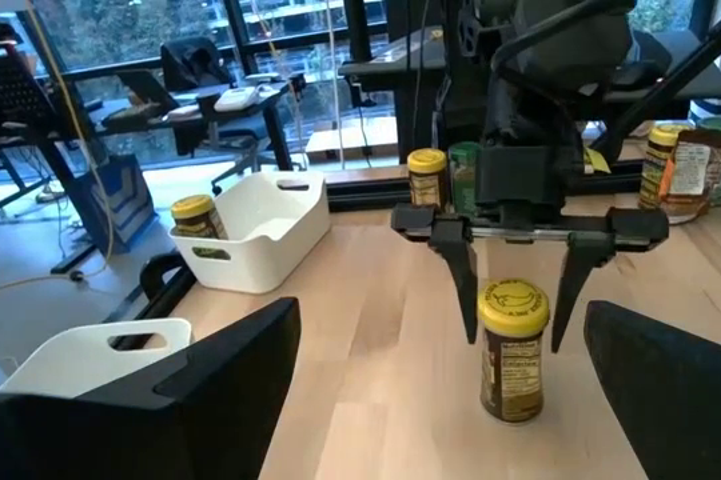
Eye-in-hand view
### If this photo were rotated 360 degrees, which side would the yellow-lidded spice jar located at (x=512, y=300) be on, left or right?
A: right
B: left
A

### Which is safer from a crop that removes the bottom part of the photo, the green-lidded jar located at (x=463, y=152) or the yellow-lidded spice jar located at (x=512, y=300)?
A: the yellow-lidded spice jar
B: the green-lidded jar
B

